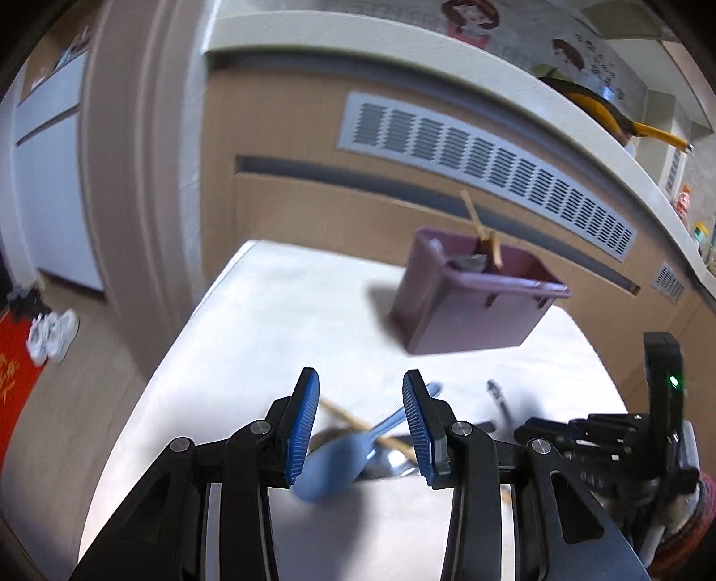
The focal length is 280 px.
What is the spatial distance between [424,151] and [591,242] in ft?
1.159

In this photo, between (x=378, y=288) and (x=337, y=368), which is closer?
(x=337, y=368)

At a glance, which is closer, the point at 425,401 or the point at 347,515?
the point at 425,401

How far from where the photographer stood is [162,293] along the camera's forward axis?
0.313m

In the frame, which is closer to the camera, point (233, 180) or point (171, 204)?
point (171, 204)

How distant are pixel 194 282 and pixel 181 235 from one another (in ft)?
0.328

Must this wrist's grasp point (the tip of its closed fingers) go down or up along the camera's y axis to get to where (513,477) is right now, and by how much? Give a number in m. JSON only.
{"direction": "down", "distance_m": 0.018}

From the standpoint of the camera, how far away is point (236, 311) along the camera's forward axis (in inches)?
9.84

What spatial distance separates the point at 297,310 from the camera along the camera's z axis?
27.8 centimetres

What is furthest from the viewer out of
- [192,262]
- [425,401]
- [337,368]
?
[192,262]

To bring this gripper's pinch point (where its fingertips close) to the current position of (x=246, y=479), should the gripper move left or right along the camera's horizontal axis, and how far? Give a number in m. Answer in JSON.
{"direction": "left", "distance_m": 0.027}

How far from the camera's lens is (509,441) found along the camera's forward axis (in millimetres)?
203

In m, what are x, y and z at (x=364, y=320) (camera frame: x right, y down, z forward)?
(0.006, 0.019, 0.292)

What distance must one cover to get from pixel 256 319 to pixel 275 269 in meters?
0.089

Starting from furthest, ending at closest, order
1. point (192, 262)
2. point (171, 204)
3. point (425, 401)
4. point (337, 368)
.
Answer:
point (192, 262) → point (171, 204) → point (337, 368) → point (425, 401)

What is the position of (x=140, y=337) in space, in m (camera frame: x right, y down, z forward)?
(-0.384, 0.062, 0.368)

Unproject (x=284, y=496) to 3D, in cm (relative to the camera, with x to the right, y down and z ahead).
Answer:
(-4.7, 12.3, 13.7)

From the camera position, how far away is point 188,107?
0.228m

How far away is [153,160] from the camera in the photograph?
0.682ft

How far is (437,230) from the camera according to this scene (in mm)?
264

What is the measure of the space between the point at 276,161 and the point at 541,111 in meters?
0.367

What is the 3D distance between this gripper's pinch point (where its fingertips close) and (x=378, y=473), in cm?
9.2

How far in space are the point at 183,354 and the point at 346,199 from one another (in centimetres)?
28.0

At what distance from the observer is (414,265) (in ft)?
0.823

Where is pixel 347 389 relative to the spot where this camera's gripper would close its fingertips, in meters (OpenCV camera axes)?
(-0.010, 0.037, 0.089)

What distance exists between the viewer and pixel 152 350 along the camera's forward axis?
15.15 inches

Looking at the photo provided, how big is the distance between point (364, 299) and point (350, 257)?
0.317 feet
